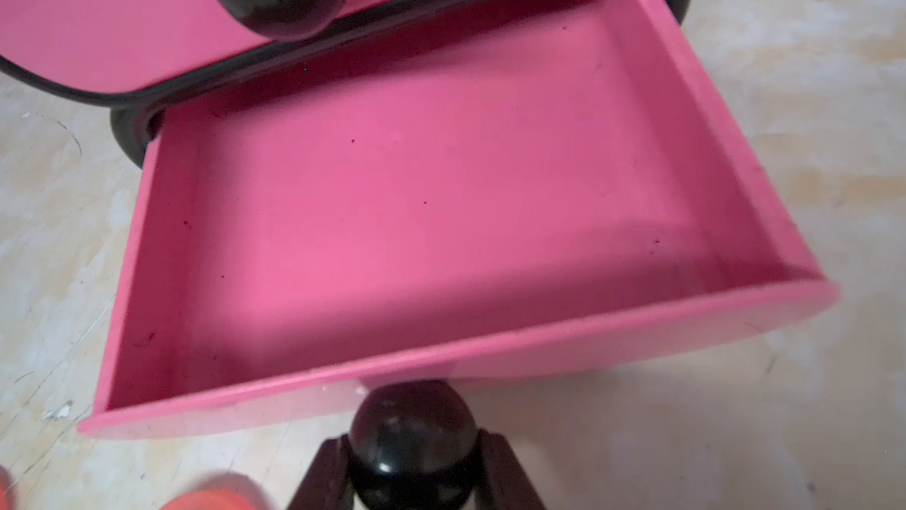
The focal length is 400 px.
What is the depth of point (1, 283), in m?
0.21
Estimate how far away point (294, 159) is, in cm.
15.6
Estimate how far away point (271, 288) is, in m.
0.14
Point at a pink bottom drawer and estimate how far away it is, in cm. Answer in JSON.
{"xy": [485, 196], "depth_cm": 13.2}
